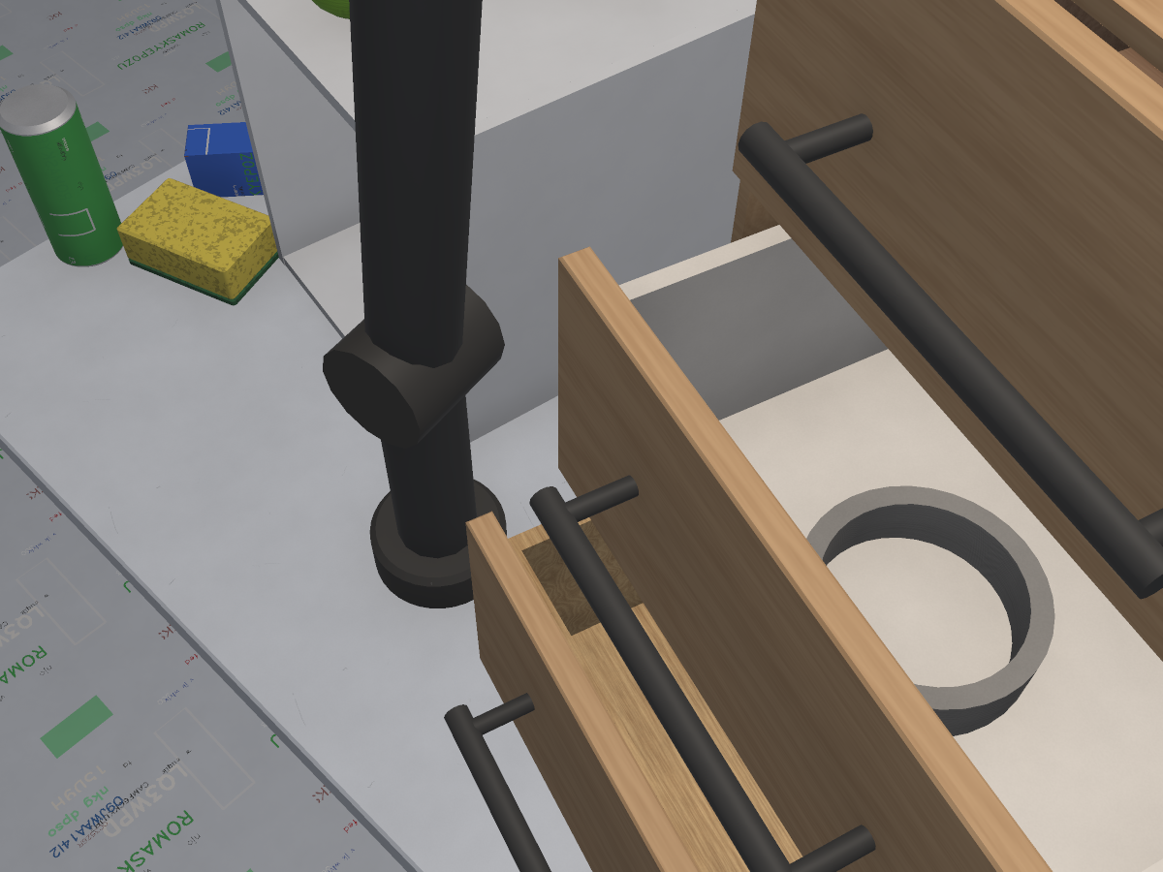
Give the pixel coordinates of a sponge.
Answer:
(200, 241)

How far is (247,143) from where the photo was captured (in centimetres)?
98.0

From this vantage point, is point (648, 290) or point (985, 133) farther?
point (648, 290)

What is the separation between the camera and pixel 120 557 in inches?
31.85

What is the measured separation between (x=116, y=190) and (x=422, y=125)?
1646 mm

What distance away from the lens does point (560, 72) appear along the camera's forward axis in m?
0.703

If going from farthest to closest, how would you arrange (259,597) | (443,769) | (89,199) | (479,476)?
(89,199) > (479,476) > (259,597) > (443,769)

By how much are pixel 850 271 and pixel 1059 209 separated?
2.04 inches

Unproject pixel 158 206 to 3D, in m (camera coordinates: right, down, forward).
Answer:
(-0.315, -0.171, 0.947)

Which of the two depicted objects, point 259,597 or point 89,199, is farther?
point 89,199

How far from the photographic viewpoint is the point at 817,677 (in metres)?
0.358

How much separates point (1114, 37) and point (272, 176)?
0.600m

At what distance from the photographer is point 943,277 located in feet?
1.144

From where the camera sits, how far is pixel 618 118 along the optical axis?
729 millimetres

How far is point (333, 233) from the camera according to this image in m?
0.974

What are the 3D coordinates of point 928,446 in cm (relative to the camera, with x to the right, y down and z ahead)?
(14.5, 0.4, 53.0)

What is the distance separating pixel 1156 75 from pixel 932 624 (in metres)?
0.220

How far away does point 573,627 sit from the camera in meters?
0.616
